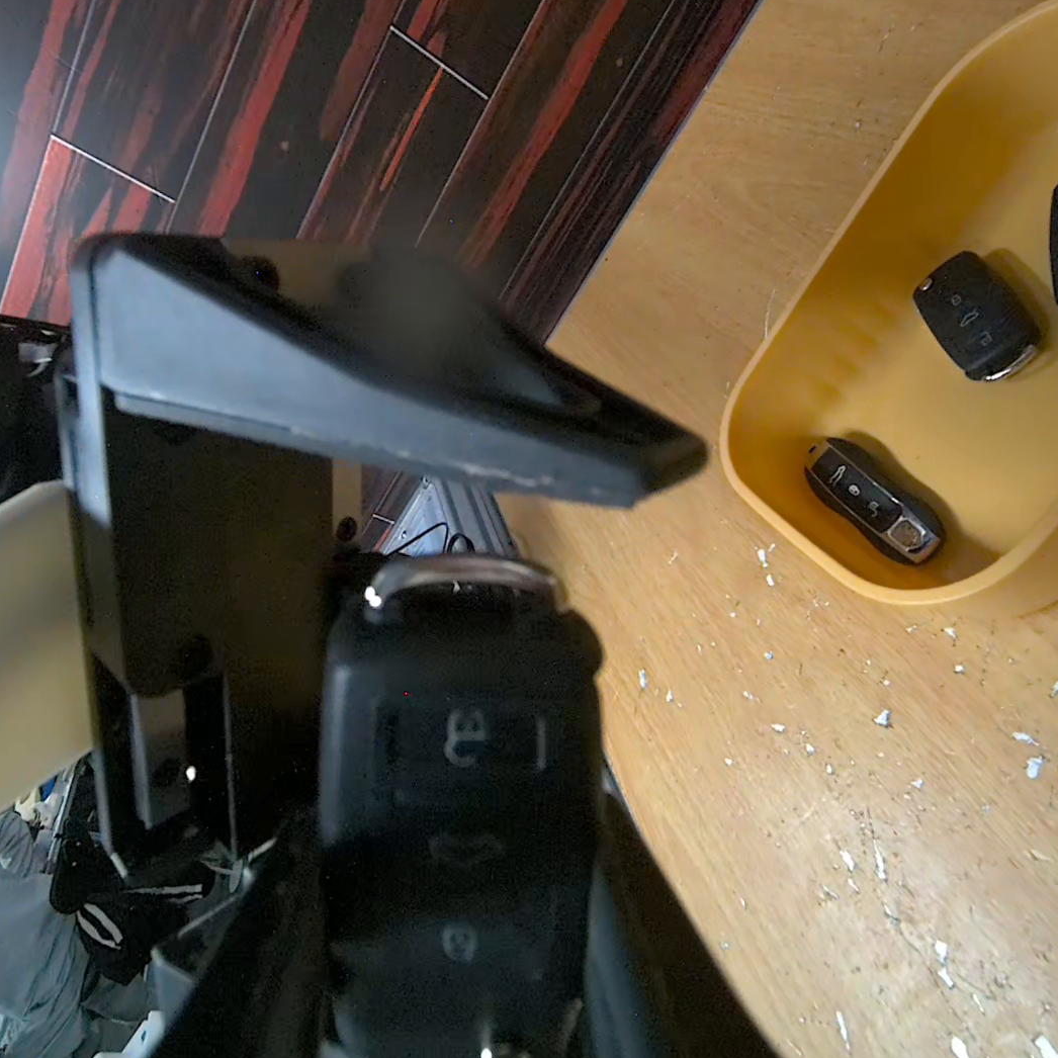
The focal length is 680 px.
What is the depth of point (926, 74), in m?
0.42
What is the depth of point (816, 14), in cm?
52.9
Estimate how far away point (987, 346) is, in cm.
31.2
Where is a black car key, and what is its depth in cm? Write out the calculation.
Position in the image: (975, 315)
Opposite edges: (938, 267), (1015, 370)
Size in the image = sqrt((1015 - 938)^2 + (370 - 267)^2) = 129 px
Real size: about 6.2 cm
Distance from the camera = focal length * real size / size in the image = 680 * 6.2 / 129 = 32.7 cm
